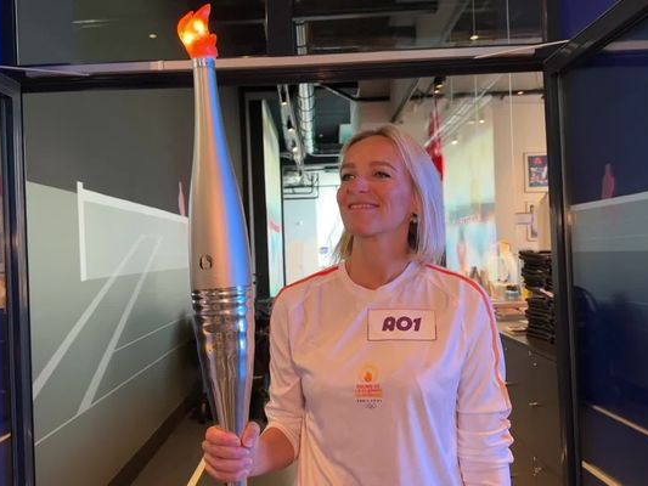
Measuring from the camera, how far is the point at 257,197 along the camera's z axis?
902 cm

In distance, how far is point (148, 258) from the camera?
4.60 m

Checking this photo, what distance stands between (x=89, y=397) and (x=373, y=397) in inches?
108

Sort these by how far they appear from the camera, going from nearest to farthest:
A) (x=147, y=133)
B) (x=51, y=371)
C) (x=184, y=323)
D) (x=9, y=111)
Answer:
(x=9, y=111)
(x=51, y=371)
(x=147, y=133)
(x=184, y=323)

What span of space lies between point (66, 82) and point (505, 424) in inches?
72.2

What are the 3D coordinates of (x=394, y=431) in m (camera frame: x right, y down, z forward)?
(0.13, 0.34, 1.10)

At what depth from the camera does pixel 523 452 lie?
2.87 meters

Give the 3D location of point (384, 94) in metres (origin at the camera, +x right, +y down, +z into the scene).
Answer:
(1.06, -2.60, 10.59)

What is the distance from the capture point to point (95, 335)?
347 centimetres

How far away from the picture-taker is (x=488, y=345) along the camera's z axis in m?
1.15

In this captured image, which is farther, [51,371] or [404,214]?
[51,371]

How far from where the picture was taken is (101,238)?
357 cm

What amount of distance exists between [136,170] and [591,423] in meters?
3.44

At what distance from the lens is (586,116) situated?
1.94 meters

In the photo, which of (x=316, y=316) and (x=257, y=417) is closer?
(x=316, y=316)

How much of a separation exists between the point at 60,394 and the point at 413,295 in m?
2.42

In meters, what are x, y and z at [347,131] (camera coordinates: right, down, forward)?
(0.54, -2.60, 14.21)

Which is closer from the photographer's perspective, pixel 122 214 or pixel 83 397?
pixel 83 397

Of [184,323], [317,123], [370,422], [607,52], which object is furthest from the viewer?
[317,123]

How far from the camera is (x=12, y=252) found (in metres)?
2.13

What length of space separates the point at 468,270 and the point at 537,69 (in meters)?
5.54

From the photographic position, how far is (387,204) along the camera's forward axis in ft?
3.89

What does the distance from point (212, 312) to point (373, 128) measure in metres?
0.68
